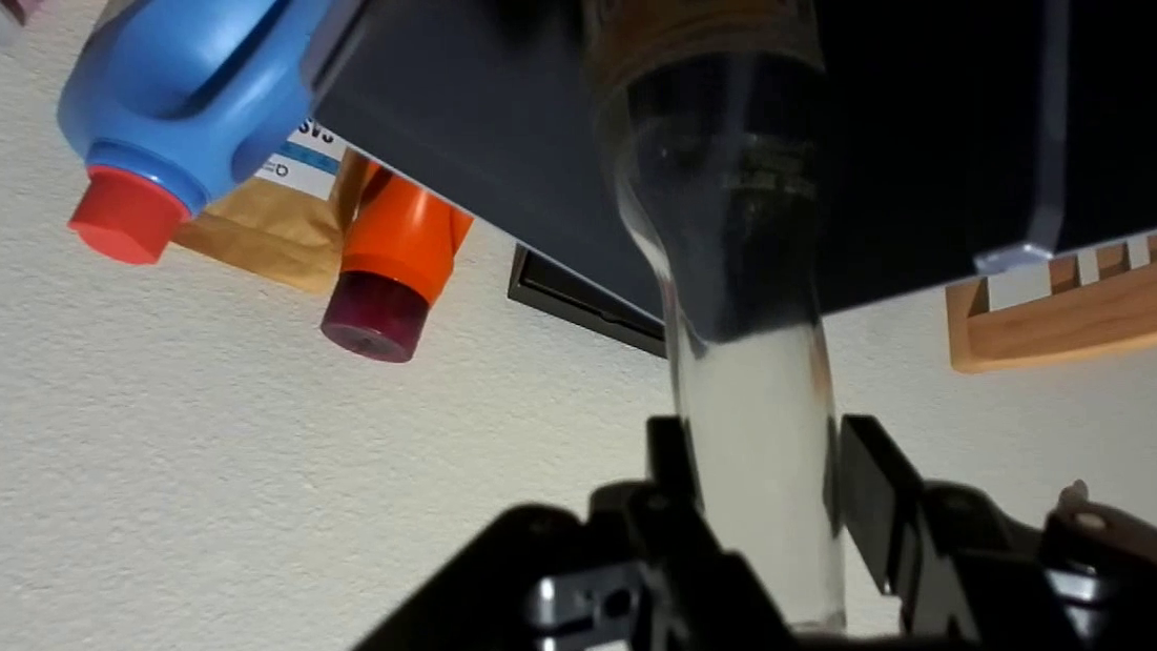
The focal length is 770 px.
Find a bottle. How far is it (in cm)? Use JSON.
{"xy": [185, 96], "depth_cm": 44.4}
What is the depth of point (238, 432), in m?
0.66
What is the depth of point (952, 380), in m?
1.02
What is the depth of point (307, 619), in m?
0.65
